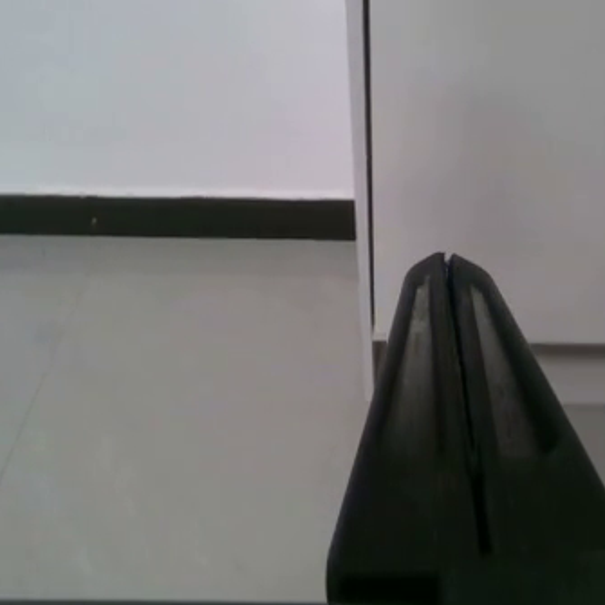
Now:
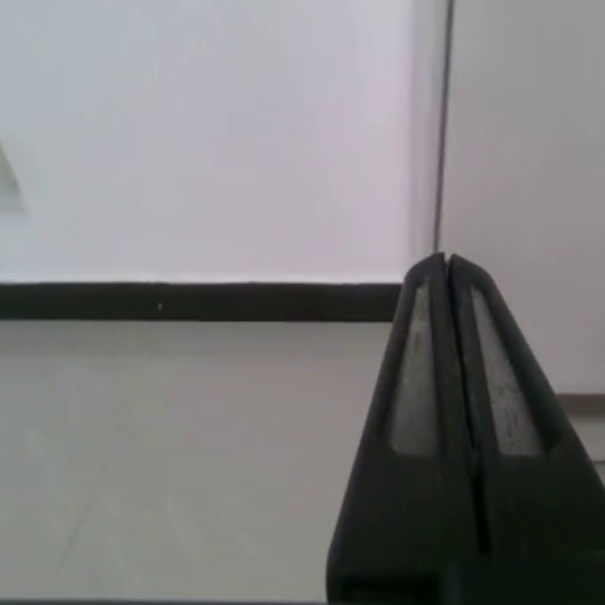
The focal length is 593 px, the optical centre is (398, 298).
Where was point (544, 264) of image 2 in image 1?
[501, 206]
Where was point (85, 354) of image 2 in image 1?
[11, 276]
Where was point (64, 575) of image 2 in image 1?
out of view
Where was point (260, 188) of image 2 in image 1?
[188, 89]
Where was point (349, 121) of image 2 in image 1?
[286, 8]
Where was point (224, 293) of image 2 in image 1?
[161, 208]
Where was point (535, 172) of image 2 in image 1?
[487, 96]
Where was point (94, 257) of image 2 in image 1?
[8, 167]
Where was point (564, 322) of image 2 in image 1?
[525, 269]
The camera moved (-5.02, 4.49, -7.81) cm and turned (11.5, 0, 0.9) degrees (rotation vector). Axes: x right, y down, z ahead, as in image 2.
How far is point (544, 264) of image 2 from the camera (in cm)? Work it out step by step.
Same point in image 1: (501, 206)
Lens distortion: small
With the camera's turn undone = (501, 206) rotated by (-11.5, 0, -0.9) degrees = (499, 324)
Disparity in y = 324 − 264 = 60 px
Pixels from centre = 324 − 298 = 26 px
Depth = (focal length × move down − pixels from centre × move ahead) / disparity = (593 × 4.49 − 26 × (-7.81)) / 60 = (2662.57 − (-203.06)) / 60 = 2865.63 / 60 = 47.8 cm
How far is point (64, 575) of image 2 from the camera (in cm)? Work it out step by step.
Same point in image 1: out of view, so can't triangulate
Estimated depth ≈ 54.9 cm
